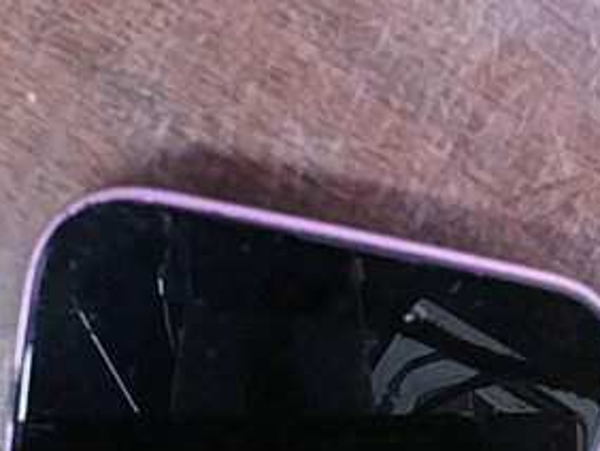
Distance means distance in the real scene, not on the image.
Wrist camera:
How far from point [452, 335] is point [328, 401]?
0.017 m
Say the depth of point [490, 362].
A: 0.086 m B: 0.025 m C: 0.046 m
A
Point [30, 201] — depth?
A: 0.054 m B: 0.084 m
B
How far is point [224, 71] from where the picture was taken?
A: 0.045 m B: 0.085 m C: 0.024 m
B
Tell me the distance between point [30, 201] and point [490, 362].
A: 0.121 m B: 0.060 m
B
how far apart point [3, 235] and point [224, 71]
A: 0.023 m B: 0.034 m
B
